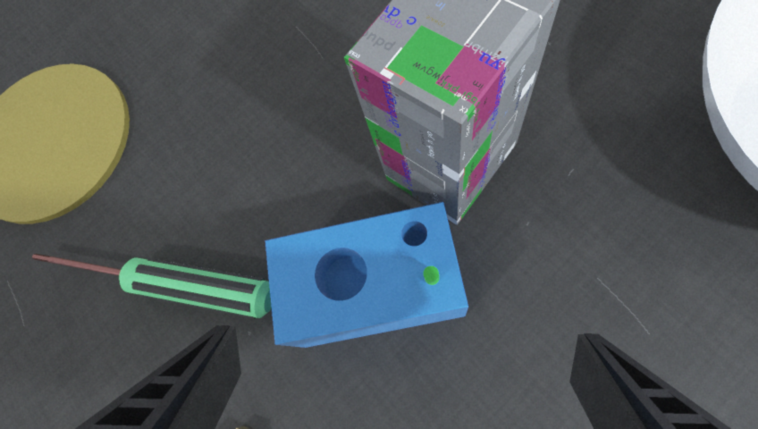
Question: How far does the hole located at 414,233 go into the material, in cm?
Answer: 1.4cm.

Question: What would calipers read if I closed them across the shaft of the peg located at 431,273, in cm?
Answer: 0.5cm.

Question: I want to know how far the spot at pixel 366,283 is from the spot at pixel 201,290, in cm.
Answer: 8.0cm.

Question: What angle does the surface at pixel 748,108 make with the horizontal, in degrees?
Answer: 0 deg.

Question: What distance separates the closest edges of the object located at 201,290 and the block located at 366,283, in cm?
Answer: 0.9cm.

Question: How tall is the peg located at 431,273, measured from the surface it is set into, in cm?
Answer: 0.8cm.

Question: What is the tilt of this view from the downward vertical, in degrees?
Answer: 20 deg.

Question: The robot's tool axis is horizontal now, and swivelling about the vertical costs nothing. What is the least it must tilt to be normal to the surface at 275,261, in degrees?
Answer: 90 deg.

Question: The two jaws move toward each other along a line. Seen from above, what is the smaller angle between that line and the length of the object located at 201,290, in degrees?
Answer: 10 deg.

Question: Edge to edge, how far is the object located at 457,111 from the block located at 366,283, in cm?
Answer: 0.4cm.

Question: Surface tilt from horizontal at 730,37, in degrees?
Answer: 54 deg.

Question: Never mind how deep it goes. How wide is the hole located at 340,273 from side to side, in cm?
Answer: 2.0cm.

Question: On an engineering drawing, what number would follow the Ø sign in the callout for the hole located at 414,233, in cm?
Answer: 1.0cm.

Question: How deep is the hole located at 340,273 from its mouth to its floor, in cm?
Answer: 1.5cm.

